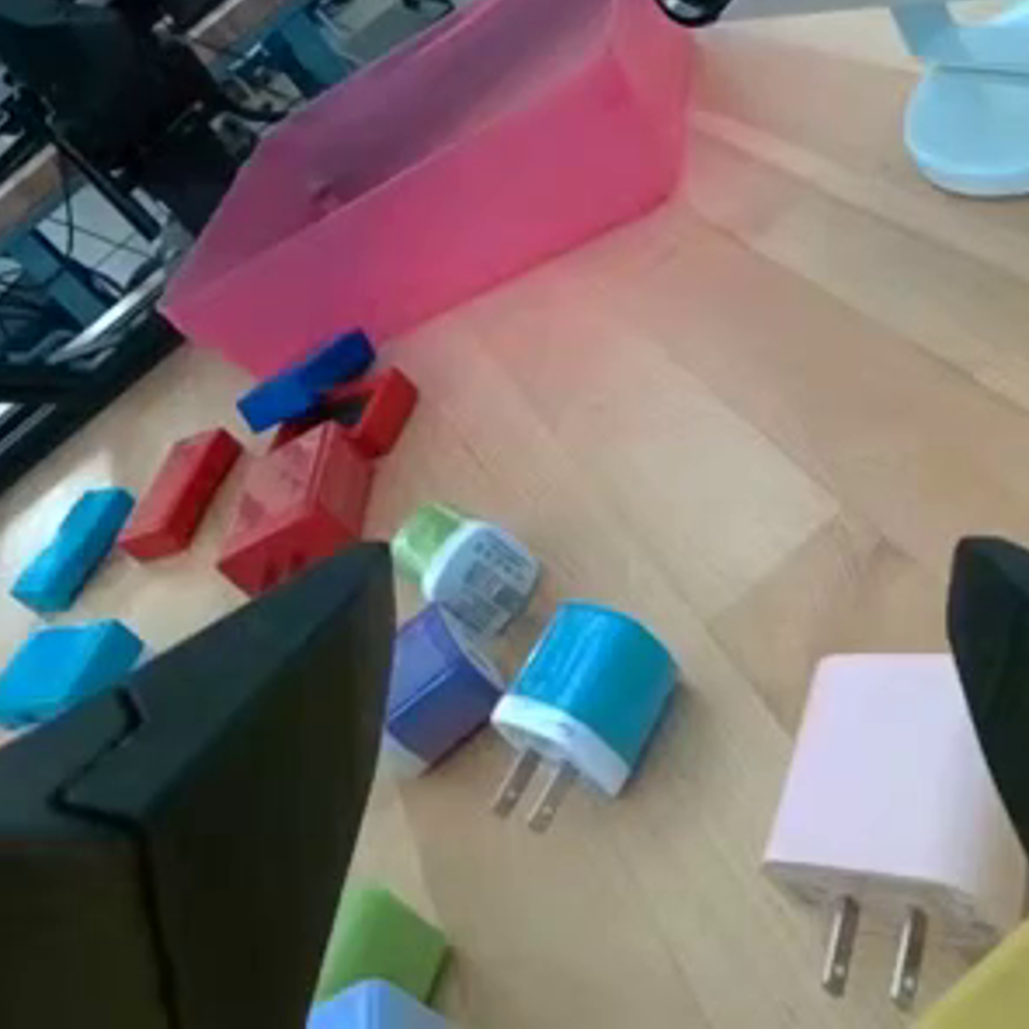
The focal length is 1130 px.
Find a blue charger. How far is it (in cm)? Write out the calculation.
Position in the image: (578, 710)
Edge pixels: (509, 689), (640, 754)
Size in the image = √((640 − 509)² + (754 − 689)²) = 146 px
Real size ≈ 3.3 cm
Distance from the camera = focal length × real size / size in the image = 1130 × 3.3 / 146 = 25.5 cm
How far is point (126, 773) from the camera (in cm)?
6.2
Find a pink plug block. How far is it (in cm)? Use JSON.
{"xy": [888, 836], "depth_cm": 18.9}
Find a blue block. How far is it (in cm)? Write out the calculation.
Position in the image: (53, 575)
Edge pixels: (33, 606), (117, 491)
Size in the image = √((117 − 33)² + (606 − 491)²) = 142 px
Real size ≈ 6.4 cm
Distance from the camera = focal length × real size / size in the image = 1130 × 6.4 / 142 = 50.9 cm
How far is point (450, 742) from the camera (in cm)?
29.7
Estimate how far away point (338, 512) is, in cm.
40.2
